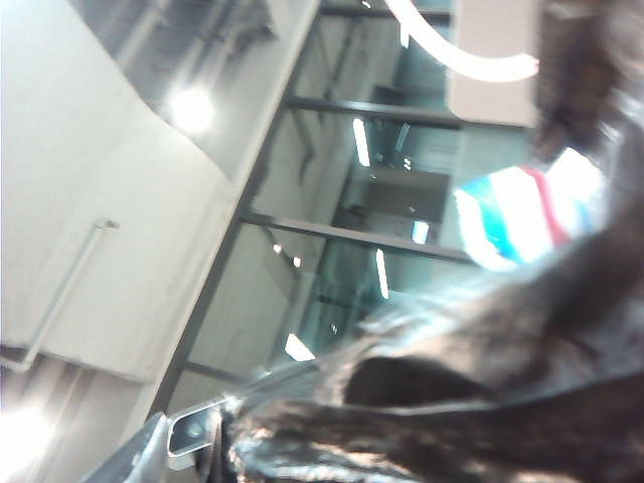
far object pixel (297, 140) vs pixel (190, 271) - Pixel (297, 140).
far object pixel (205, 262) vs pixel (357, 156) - Pixel (357, 156).
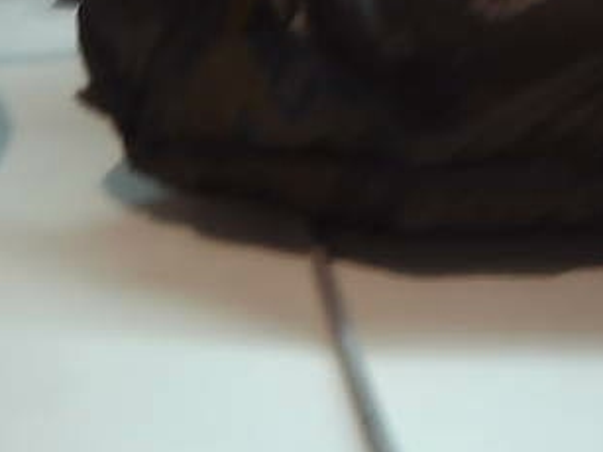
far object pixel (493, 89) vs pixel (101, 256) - Pixel (101, 256).
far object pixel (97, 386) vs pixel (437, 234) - Pixel (437, 234).
